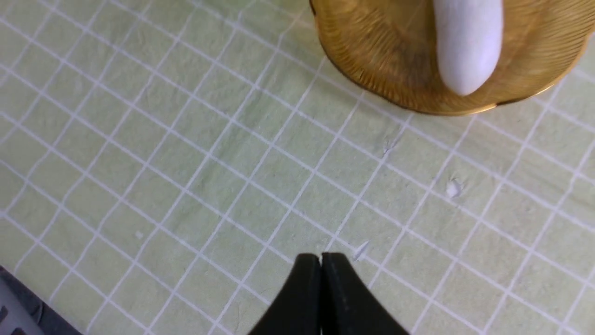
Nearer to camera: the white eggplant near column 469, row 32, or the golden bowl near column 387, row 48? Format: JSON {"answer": "white eggplant"}
